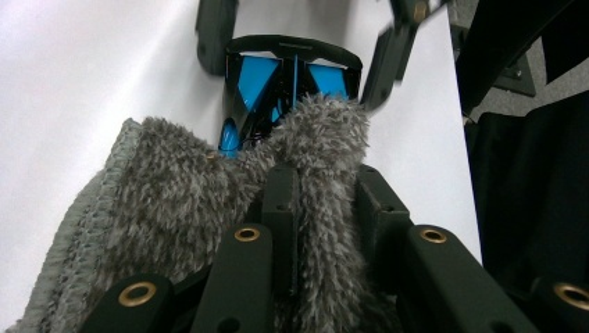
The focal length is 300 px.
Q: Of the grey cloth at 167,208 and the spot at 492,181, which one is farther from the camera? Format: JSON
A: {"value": "spot at 492,181"}
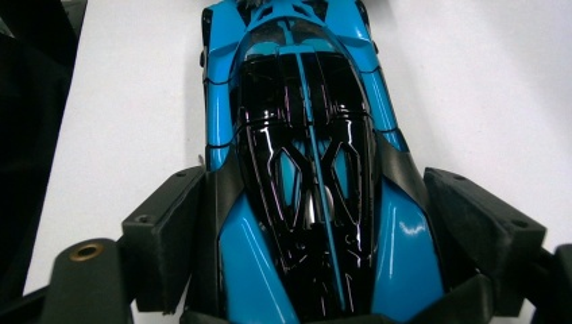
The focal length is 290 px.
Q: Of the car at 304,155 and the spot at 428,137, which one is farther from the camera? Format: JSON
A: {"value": "spot at 428,137"}
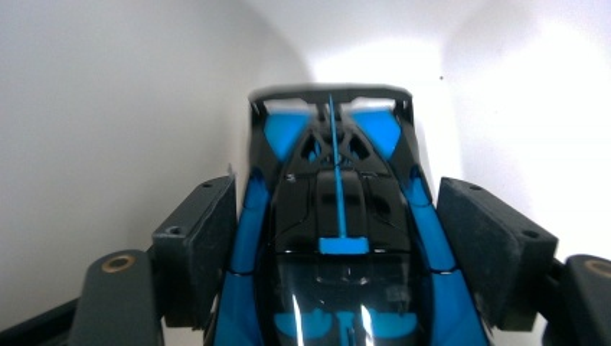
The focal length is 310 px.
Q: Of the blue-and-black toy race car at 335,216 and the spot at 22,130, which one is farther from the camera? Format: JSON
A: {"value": "spot at 22,130"}
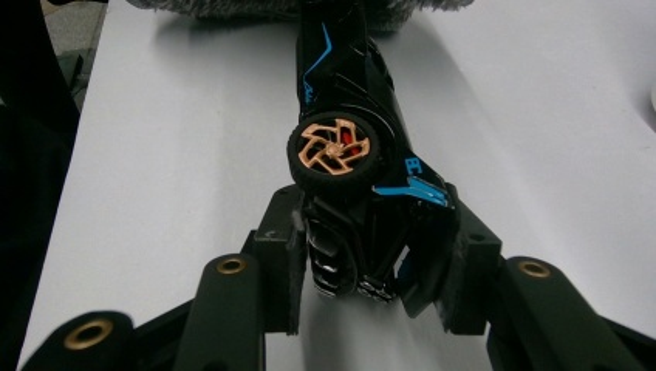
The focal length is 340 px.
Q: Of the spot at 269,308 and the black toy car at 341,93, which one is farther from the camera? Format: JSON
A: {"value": "black toy car at 341,93"}
